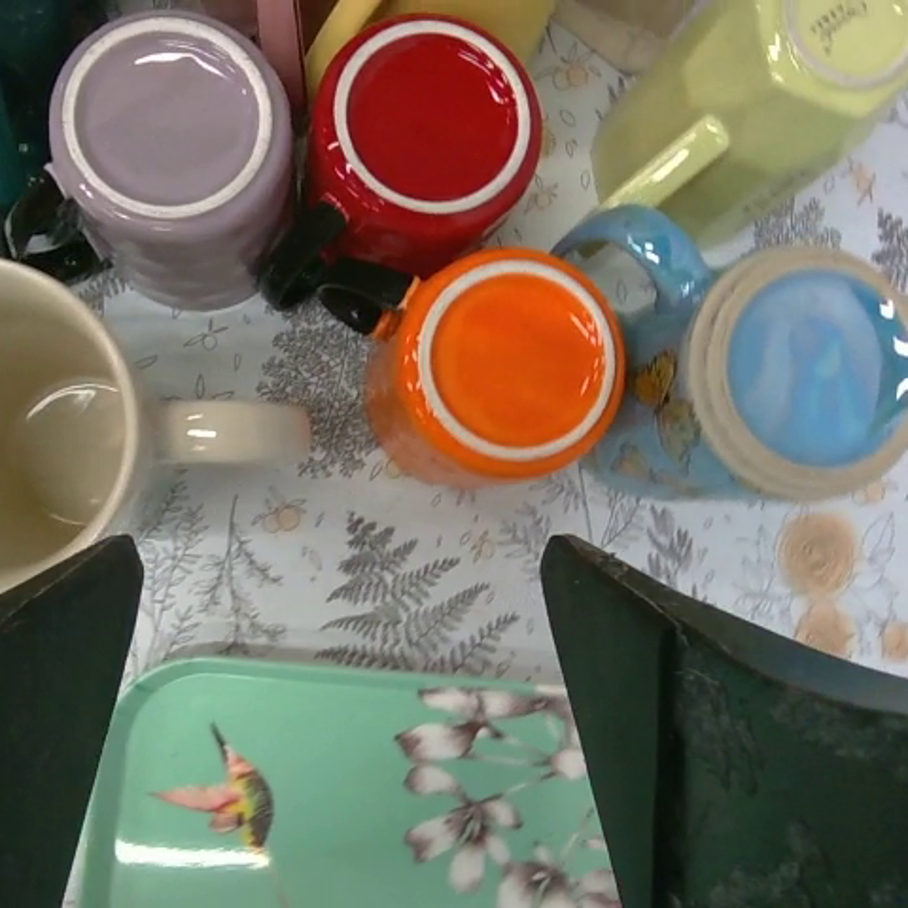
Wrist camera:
The pale yellow mug @ (763, 95), compared to the green tray @ (337, 776), appears on the right side in the image.
In this shot, the vertical image direction of the green tray @ (337, 776) with respect to the pale yellow mug @ (763, 95) is down.
